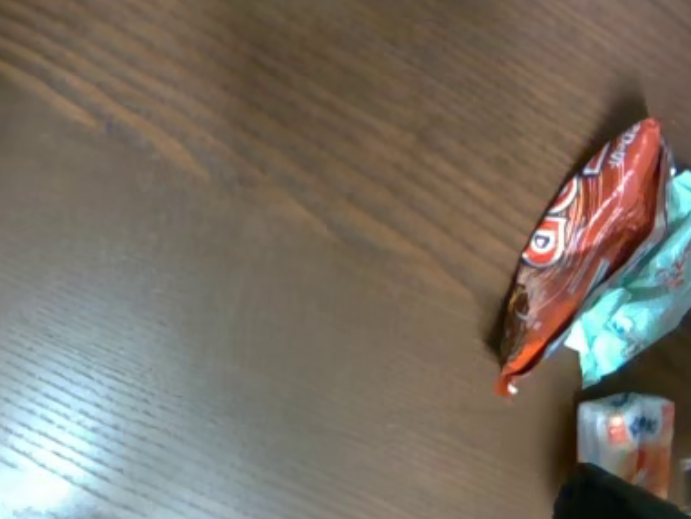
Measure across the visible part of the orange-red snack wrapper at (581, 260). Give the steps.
Real size: about 4.8 cm
Opposite edges: (540, 221), (606, 284)
Size in pixels = sqrt((606 - 540)^2 + (284 - 221)^2) = 91 px
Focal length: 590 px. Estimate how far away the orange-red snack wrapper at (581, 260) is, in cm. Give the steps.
Depth = focal length * real size / size in pixels = 590 * 4.8 / 91 = 31.1 cm
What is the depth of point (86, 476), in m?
0.32
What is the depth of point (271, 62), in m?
0.31
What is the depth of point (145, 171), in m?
0.31
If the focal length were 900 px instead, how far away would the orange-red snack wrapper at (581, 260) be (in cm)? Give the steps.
Depth = focal length * real size / size in pixels = 900 * 4.8 / 91 = 47.5 cm
